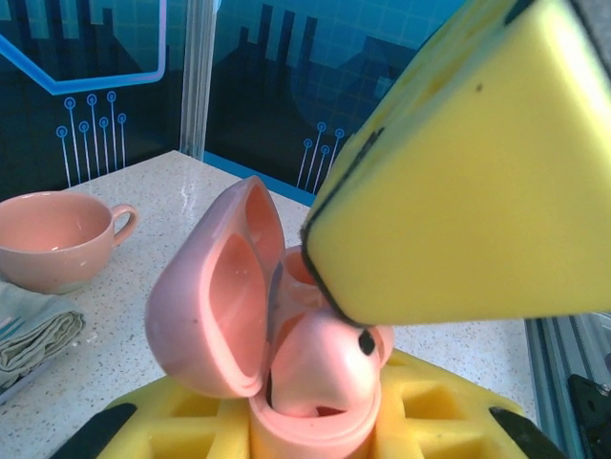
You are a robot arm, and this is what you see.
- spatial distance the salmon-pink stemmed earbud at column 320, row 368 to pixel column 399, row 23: 63.4cm
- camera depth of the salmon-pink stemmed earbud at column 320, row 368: 5.4cm
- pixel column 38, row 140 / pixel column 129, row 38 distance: 21.0cm
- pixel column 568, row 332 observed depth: 54.6cm
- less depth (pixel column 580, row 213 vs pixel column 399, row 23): pixel column 580, row 213
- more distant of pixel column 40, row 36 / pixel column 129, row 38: pixel column 129, row 38
